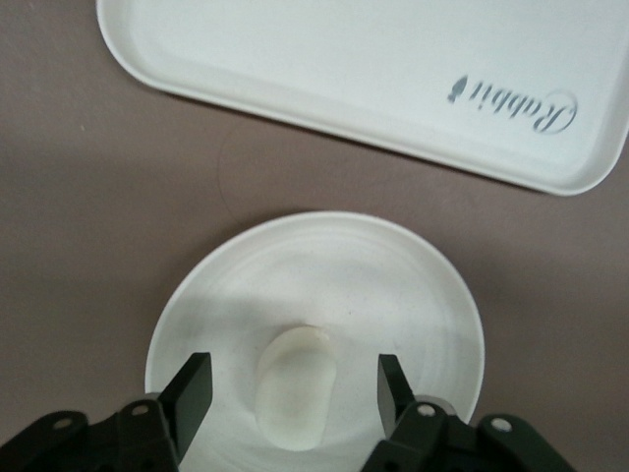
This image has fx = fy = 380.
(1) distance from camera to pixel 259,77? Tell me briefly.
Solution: Pixel 259,77 lies at roughly 20.3 centimetres from the camera.
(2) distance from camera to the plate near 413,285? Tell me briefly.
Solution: The plate near 413,285 lies at roughly 22.3 centimetres from the camera.
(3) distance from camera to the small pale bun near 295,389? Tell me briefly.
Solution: The small pale bun near 295,389 lies at roughly 19.3 centimetres from the camera.
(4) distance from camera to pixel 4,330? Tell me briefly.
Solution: Pixel 4,330 lies at roughly 20.9 centimetres from the camera.
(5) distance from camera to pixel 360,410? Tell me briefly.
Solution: Pixel 360,410 lies at roughly 23.7 centimetres from the camera.
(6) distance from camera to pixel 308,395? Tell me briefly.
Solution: Pixel 308,395 lies at roughly 19.3 centimetres from the camera.
